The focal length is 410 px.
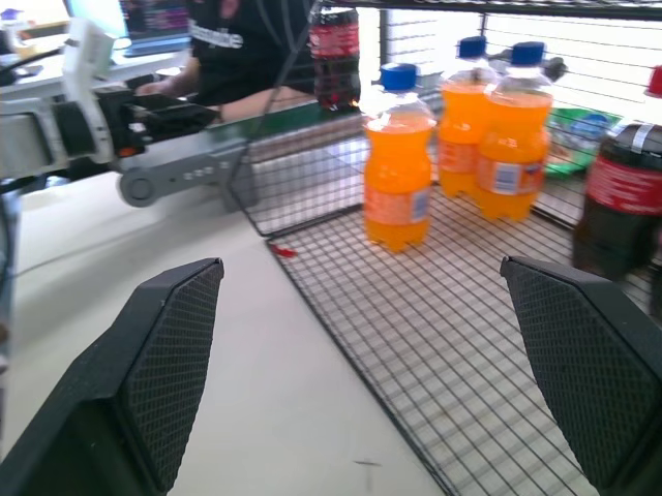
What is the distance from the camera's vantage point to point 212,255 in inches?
15.93

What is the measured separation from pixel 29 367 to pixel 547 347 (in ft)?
1.17

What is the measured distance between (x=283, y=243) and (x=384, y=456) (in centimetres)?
23.2

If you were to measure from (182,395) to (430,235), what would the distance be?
14.03 inches

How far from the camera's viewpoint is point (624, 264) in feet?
1.02

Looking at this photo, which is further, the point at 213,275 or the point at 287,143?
the point at 287,143

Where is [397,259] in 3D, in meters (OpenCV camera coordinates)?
(0.065, 0.012, 0.377)

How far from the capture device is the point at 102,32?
35.2cm

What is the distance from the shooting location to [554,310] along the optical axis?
7.9 centimetres

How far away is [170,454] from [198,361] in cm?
1.8

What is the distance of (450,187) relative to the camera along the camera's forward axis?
45.1 cm

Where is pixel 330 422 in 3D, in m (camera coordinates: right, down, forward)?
(0.002, 0.108, 0.251)

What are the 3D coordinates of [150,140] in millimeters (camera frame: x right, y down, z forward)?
(-170, -103, 391)

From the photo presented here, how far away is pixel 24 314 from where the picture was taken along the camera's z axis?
13.91 inches

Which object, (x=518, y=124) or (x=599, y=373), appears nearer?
(x=599, y=373)

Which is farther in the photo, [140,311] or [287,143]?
[287,143]

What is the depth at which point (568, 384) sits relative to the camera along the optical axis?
74 mm

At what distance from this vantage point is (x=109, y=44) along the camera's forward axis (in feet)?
1.18

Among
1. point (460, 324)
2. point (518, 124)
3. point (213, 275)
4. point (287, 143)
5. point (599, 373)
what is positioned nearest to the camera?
point (599, 373)

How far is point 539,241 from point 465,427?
21.3cm

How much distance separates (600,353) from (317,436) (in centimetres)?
20.8

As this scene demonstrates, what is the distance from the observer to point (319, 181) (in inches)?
20.48

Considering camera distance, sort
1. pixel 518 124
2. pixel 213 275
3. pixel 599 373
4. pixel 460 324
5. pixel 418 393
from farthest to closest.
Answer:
1. pixel 518 124
2. pixel 460 324
3. pixel 418 393
4. pixel 213 275
5. pixel 599 373
